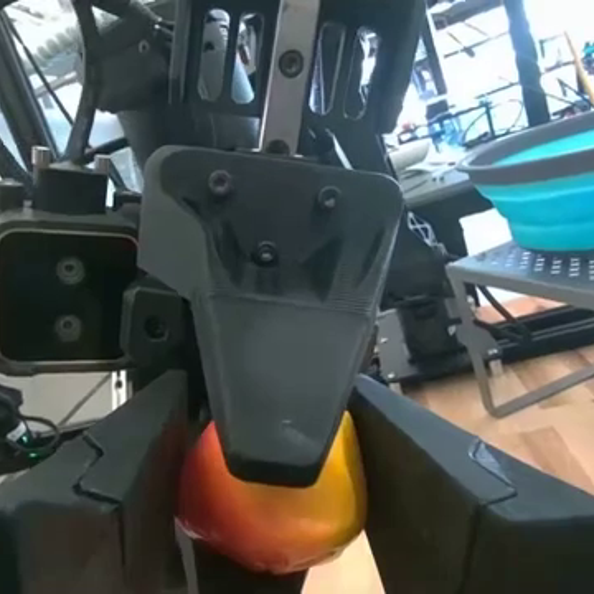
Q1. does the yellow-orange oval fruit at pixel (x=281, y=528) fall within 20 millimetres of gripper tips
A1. no

